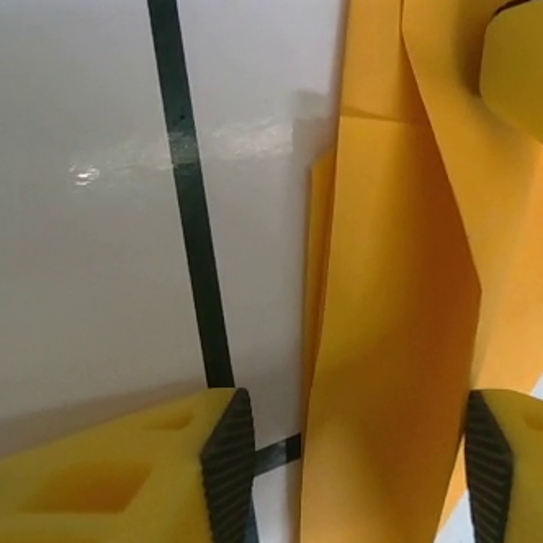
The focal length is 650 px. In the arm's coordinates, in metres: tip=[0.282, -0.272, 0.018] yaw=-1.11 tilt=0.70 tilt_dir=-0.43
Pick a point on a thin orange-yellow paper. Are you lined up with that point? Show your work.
Thin orange-yellow paper: at (457, 288)
Where the gripper would land if lowered vertically: (329, 399)
Error right in the image ≈ 0.022 m
Error up in the image ≈ 0.016 m
Image right, in the arm's axes = (cos(yaw), sin(yaw)) = (cos(-1.11), sin(-1.11)) = (0.445, -0.896)
Image up, in the arm's axes = (-sin(yaw), cos(yaw)) = (0.896, 0.445)
Move = error right × image right + error up × image up = 0.022 × (0.445, -0.896) + 0.016 × (0.896, 0.445) = (0.024, -0.013) m
New position = tip + move = (0.282, -0.272) + (0.024, -0.013) = (0.306, -0.285) m
Distance to move = √(0.024² + (-0.013)²) = 0.027 m
Lined up (within 0.02 m)? 0.027 ≥ 0.02, so no
